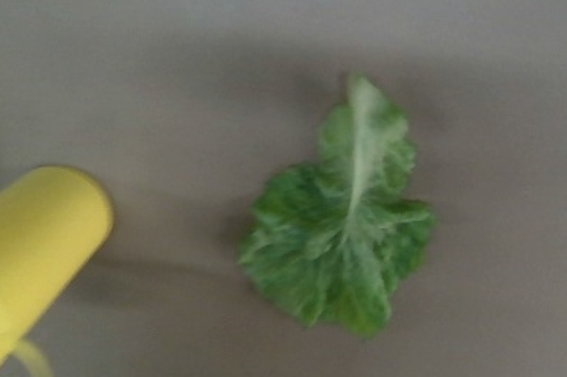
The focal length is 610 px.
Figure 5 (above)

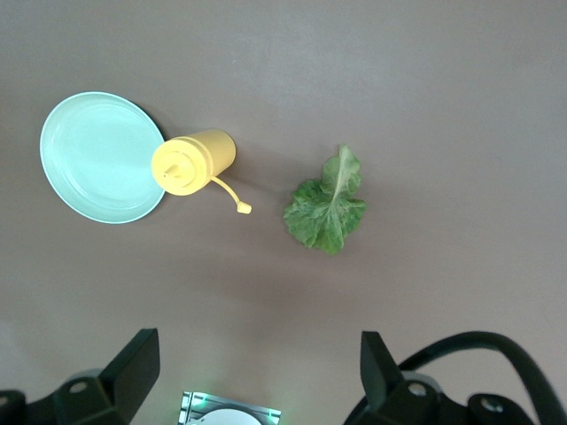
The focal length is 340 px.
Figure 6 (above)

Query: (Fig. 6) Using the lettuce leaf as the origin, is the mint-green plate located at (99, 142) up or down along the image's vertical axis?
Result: up
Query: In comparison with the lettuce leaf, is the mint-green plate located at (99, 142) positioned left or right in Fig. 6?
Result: left
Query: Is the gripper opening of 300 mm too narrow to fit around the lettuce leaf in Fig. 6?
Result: No.
